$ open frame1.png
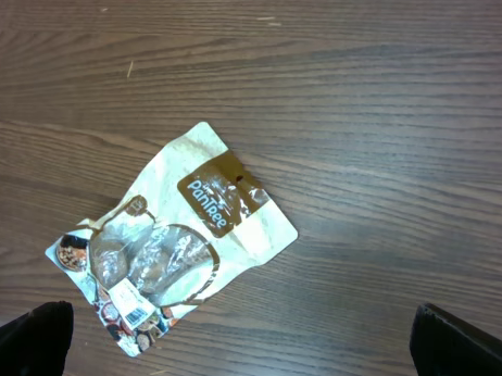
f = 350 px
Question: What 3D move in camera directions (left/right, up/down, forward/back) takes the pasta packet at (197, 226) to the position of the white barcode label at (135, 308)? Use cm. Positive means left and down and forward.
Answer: (6.8, 8.8, 2.1)

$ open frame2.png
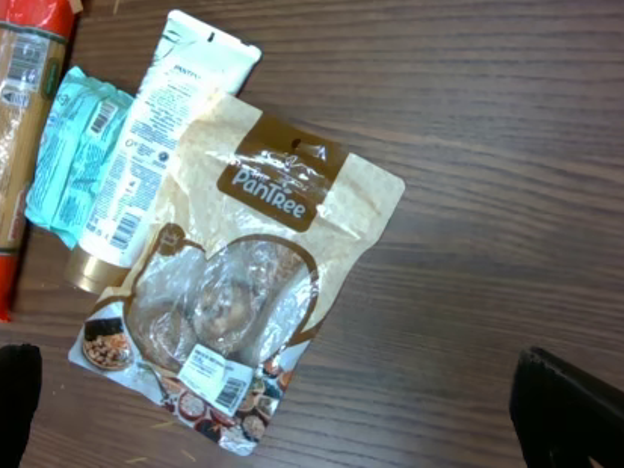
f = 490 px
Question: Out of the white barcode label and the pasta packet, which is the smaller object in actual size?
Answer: white barcode label

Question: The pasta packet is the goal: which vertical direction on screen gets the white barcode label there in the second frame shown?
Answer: up

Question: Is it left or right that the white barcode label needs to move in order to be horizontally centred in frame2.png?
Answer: right

